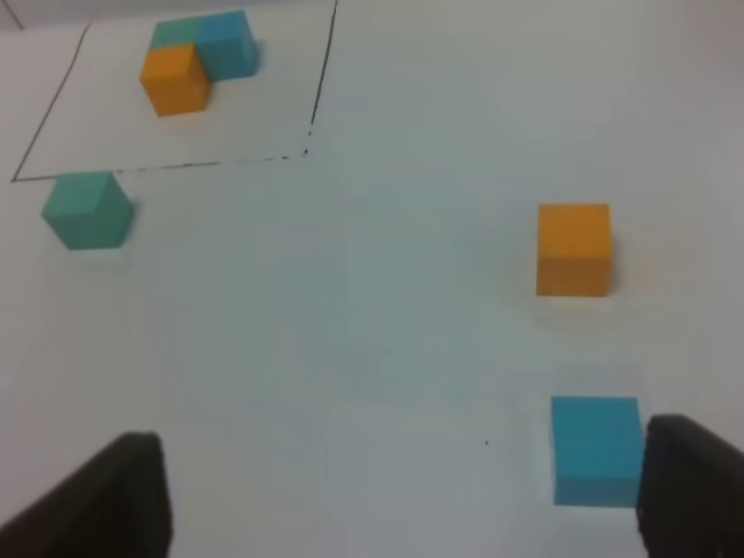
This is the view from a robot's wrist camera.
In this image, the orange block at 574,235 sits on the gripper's right.
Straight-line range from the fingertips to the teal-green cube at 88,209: 15.0 inches.
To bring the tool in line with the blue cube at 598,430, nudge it right.
